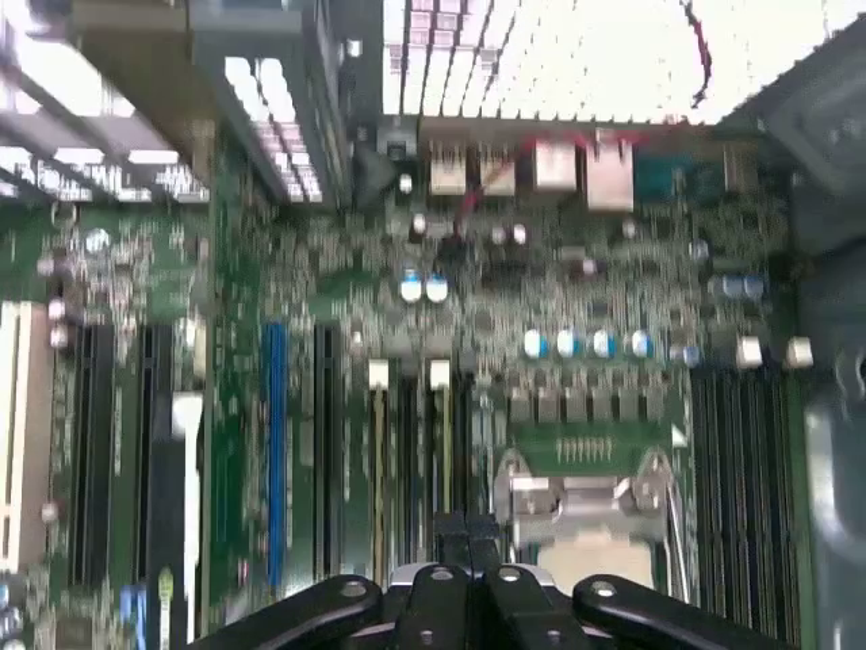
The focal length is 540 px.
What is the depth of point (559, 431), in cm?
20.3
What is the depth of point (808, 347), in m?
0.195
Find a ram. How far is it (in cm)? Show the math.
Position in the image: (25, 352)
Edge pixels: (26, 304), (26, 565)
Apparent size = 565 - 304 = 261 px
True size ≈ 8.6 cm
Depth = focal length · true size / apparent size = 540 · 8.6 / 261 = 17.8 cm
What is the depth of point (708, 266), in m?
0.214
